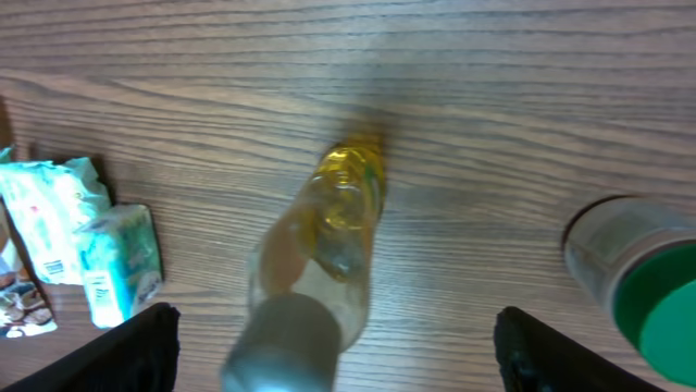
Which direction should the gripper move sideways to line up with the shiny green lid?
Right.
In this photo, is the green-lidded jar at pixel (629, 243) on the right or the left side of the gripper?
Right.
